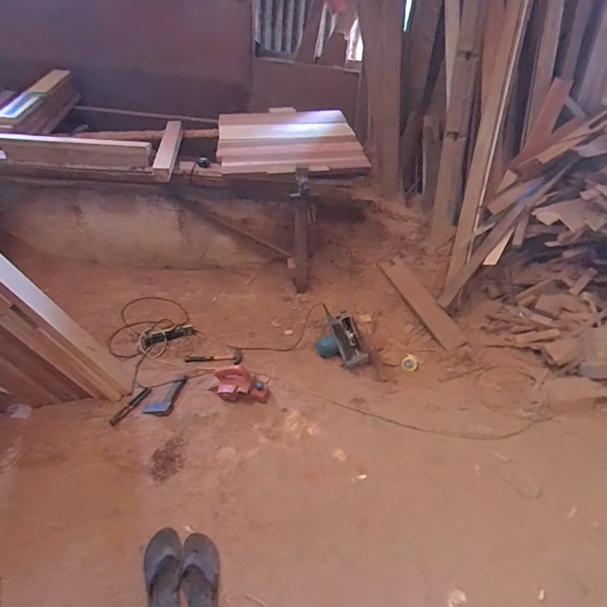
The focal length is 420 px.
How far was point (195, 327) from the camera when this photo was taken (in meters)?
2.26

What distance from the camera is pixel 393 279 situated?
2546 millimetres

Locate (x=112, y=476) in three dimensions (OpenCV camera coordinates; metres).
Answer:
(-0.728, 0.659, 1.617)

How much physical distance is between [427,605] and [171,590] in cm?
81.4

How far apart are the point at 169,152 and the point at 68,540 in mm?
1925

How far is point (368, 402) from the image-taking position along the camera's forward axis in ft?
6.49

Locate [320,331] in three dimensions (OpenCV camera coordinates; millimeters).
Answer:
(89, 148, 2218)

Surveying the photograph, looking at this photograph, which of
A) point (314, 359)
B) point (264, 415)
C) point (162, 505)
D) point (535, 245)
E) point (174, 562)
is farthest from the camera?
point (535, 245)

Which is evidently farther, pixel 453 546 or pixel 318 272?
pixel 318 272

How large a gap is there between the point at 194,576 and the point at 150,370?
917 millimetres

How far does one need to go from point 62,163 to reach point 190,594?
2.03 m

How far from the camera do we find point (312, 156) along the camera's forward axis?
2271mm

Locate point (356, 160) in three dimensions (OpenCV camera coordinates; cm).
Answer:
(29.2, -78.7, 225.9)

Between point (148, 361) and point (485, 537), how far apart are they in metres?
1.62

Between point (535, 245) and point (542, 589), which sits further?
point (535, 245)

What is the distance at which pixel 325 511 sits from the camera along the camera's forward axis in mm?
1529

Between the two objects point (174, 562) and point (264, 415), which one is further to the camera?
point (264, 415)

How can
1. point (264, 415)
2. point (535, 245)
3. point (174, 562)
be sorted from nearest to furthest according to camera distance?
point (174, 562) < point (264, 415) < point (535, 245)

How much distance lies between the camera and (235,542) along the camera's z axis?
1.46 m

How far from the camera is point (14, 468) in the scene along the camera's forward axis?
162.6 cm

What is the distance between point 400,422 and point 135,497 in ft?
3.71

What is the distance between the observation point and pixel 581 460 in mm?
1844

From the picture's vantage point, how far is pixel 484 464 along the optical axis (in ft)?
5.80
